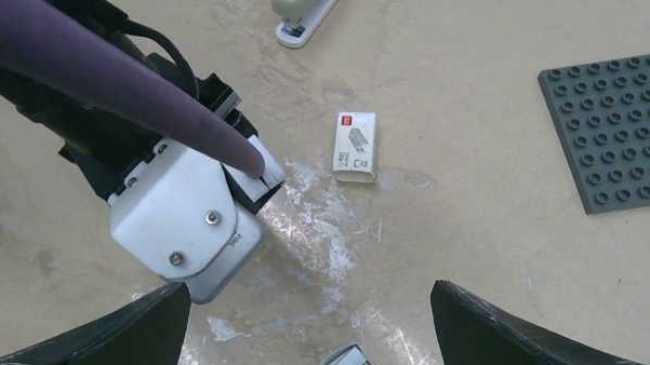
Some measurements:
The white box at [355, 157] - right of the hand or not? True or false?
True.
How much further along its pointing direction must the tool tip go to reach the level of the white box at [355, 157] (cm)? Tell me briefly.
The axial distance from the jaws to the white box at [355, 157] is 17.8 cm.
